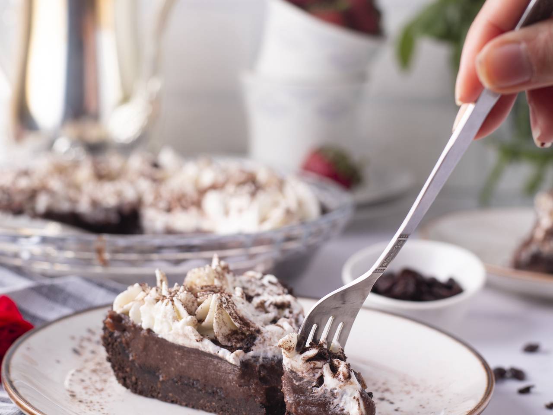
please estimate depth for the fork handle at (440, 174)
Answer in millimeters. 449 millimeters
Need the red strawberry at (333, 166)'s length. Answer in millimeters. 45 millimeters
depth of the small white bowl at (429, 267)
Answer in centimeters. 63.0 centimeters
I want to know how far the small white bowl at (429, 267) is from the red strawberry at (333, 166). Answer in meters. 0.189 meters
